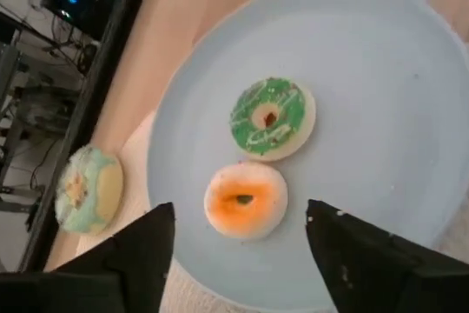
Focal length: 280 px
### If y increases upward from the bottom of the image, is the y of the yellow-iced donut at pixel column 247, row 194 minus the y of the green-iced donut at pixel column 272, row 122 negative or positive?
negative

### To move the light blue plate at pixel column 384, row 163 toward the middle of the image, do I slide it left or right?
left

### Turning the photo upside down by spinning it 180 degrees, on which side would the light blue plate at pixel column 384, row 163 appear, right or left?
left

